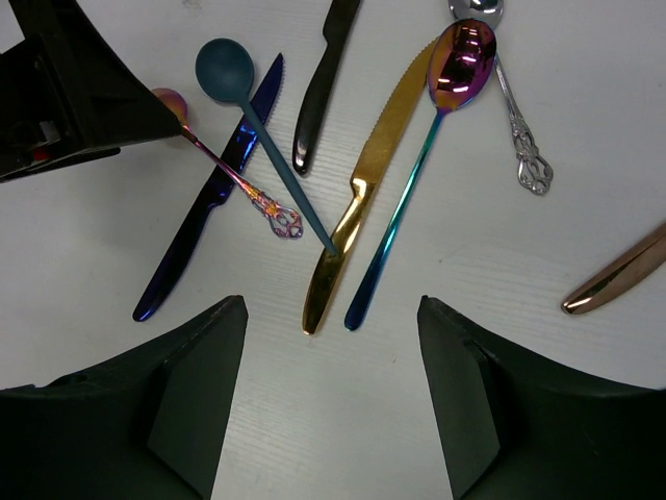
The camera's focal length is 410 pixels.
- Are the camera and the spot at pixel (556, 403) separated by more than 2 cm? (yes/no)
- Yes
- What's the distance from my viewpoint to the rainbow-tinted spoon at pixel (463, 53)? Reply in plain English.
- Roughly 25.0 cm from the viewpoint.
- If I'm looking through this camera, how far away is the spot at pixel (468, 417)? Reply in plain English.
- The spot at pixel (468, 417) sits about 9.3 cm away.
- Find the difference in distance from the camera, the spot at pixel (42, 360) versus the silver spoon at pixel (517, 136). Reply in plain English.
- Roughly 4.2 cm.
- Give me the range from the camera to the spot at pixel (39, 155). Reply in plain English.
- The camera is 19.0 cm from the spot at pixel (39, 155).
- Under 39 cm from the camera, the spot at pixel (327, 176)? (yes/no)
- Yes
